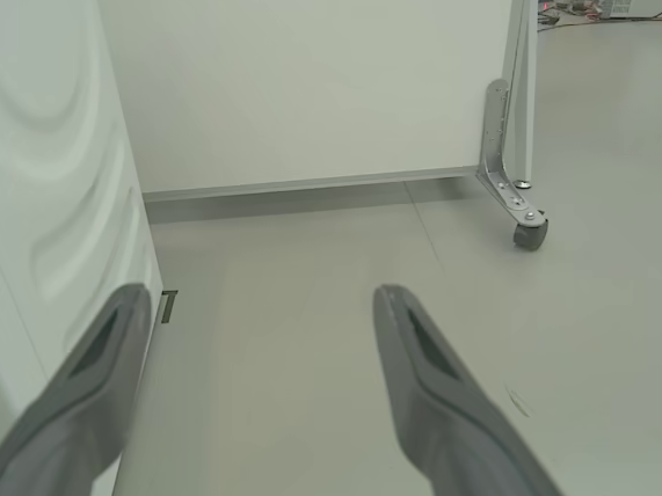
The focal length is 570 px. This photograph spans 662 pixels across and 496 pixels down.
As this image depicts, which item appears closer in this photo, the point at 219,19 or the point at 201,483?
the point at 201,483

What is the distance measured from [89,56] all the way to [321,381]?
0.497 metres

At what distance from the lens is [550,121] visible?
157.8cm

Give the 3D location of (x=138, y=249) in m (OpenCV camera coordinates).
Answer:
(-0.281, 0.000, 0.793)

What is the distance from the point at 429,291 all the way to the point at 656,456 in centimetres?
37.8

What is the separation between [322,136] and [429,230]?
265mm

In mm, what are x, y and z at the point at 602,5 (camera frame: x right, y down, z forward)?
(1308, -1190, 3106)

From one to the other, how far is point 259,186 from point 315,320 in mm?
350

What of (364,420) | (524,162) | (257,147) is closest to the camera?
(364,420)

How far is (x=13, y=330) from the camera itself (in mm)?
396

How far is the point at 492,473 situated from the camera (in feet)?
0.239

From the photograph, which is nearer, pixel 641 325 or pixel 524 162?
pixel 641 325

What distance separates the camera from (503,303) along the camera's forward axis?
902 millimetres

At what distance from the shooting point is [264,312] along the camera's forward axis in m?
0.903

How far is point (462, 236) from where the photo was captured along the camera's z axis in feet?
3.535

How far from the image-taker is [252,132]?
1.046 meters

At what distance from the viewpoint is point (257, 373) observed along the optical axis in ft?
2.545

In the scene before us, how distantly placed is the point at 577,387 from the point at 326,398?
1.014 feet

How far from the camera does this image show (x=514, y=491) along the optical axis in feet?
0.229

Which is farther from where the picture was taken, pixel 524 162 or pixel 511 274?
pixel 524 162

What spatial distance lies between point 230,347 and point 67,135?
0.404 meters

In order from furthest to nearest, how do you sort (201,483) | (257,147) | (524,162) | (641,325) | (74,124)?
(524,162) > (257,147) > (641,325) > (201,483) > (74,124)

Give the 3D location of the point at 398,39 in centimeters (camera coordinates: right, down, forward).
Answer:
(10.3, -34.4, 99.6)
